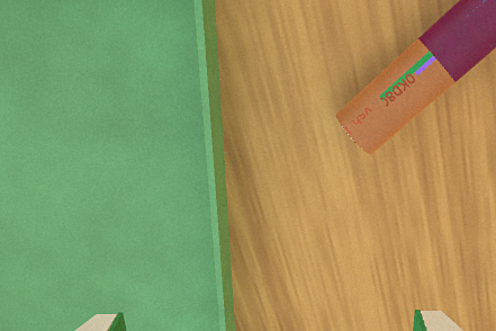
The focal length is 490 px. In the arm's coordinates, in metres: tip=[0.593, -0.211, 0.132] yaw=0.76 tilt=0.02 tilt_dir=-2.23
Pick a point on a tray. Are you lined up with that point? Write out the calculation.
Tray: at (87, 195)
Spot straight below the gripper: (288, 171)
Gap right in the picture: about -0.087 m
Gap up in the picture: about -0.009 m
Picture right, in the arm's axes = (cos(yaw), sin(yaw)) = (cos(0.76), sin(0.76)) = (0.725, 0.689)
Picture up, in the arm's axes = (-sin(yaw), cos(yaw)) = (-0.689, 0.725)
Move = gap right * picture right + gap up * picture up = -0.087 * (0.725, 0.689) + (-0.009) * (-0.689, 0.725) = (-0.057, -0.066) m
Goal = tip + move = (0.593, -0.211) + (-0.057, -0.066) = (0.536, -0.277) m
Length of the move = sqrt((-0.057)^2 + (-0.066)^2) = 0.087 m
Lined up (within 0.02 m)? 0.087 >= 0.02, so no
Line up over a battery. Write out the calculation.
Battery: at (427, 69)
Spot straight below the gripper: (288, 171)
Gap right in the picture: about 0.052 m
Gap up in the picture: about 0.046 m
Picture right, in the arm's axes = (cos(yaw), sin(yaw)) = (cos(0.76), sin(0.76)) = (0.725, 0.689)
Picture up, in the arm's axes = (-sin(yaw), cos(yaw)) = (-0.689, 0.725)
Move = gap right * picture right + gap up * picture up = 0.052 * (0.725, 0.689) + 0.046 * (-0.689, 0.725) = (0.006, 0.069) m
Goal = tip + move = (0.593, -0.211) + (0.006, 0.069) = (0.599, -0.142) m
Length of the move = sqrt(0.006^2 + 0.069^2) = 0.069 m
Lined up to begin with (within 0.02 m)? 0.069 >= 0.02, so no
